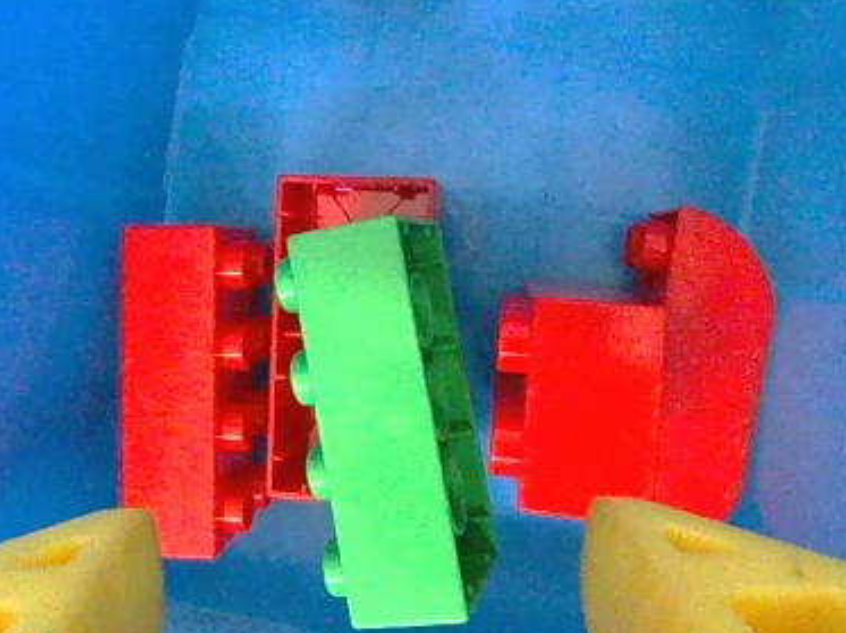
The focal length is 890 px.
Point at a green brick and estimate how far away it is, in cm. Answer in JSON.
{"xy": [384, 427], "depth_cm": 13.9}
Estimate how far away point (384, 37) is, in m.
0.198
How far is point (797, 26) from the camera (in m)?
0.171
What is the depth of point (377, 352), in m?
0.140
